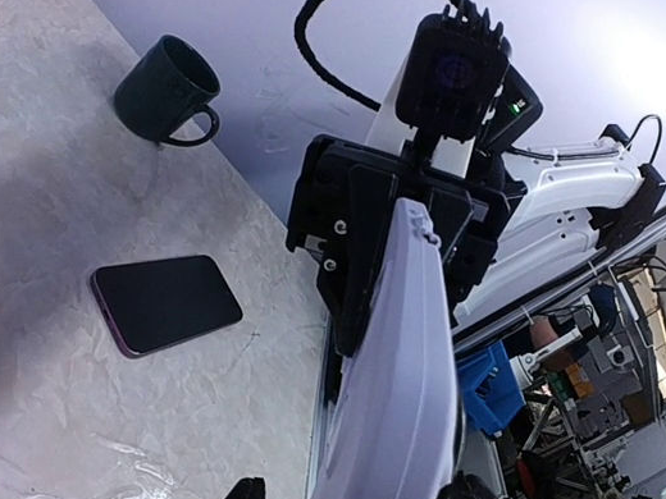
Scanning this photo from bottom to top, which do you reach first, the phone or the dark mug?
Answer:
the phone
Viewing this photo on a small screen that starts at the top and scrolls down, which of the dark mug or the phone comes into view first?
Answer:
the dark mug
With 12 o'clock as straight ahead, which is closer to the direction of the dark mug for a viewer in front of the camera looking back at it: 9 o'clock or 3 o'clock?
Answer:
3 o'clock
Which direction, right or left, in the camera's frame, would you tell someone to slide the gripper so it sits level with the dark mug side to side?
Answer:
left
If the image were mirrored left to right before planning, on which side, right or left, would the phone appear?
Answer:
right
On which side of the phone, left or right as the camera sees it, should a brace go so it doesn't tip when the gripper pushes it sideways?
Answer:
left
